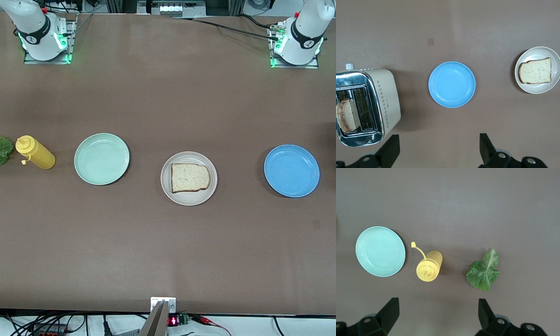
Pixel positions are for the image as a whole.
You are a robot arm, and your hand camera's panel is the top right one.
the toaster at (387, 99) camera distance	49.1 centimetres
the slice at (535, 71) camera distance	57.1 centimetres
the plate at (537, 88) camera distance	58.8 centimetres
